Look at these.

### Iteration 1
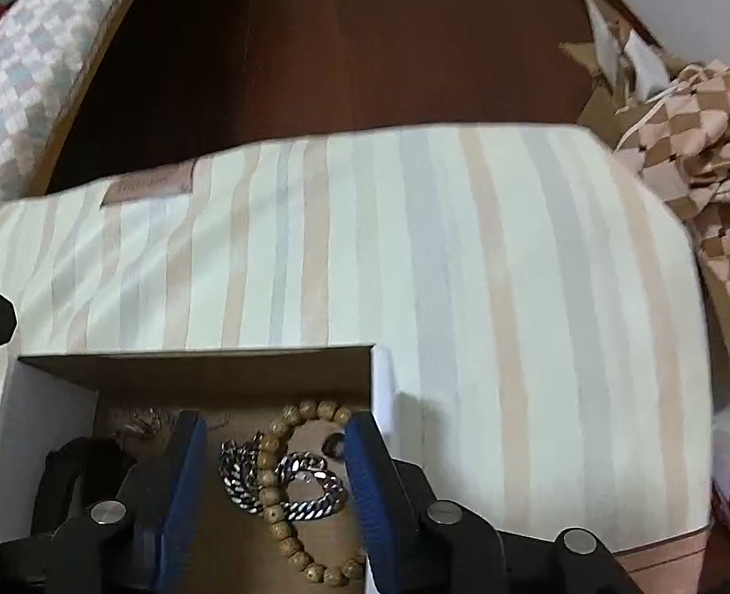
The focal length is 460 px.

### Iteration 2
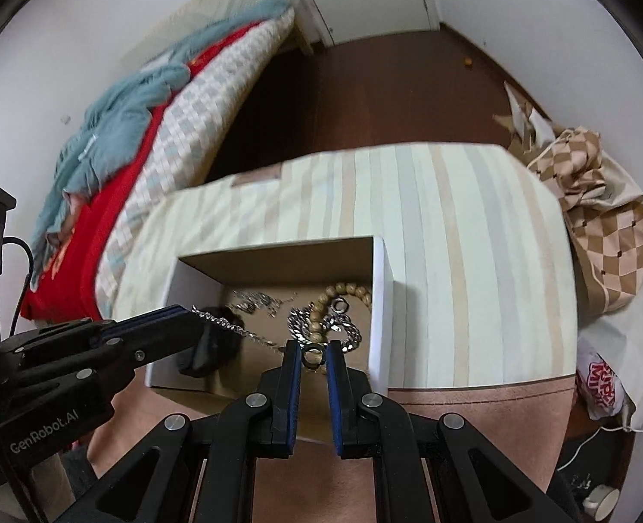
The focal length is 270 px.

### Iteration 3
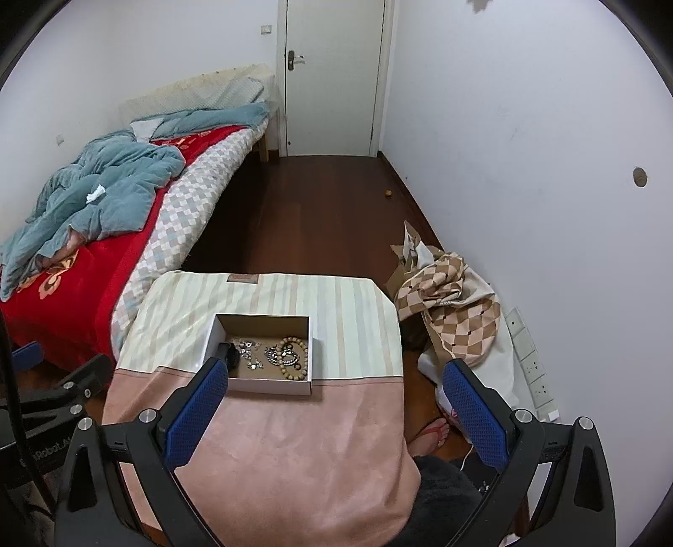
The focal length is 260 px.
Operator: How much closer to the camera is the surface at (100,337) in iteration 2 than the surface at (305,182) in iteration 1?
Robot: 177 millimetres.
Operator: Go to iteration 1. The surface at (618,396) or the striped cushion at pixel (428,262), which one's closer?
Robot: The surface at (618,396).
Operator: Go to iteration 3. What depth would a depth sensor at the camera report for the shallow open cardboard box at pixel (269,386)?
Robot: 383 millimetres.
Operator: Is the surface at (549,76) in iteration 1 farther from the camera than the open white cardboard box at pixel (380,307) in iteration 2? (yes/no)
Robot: Yes.
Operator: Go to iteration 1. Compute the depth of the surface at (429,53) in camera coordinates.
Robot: 962 millimetres.
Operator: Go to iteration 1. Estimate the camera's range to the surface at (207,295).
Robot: 254 millimetres.
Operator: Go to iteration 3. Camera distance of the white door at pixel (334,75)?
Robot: 1661 millimetres.
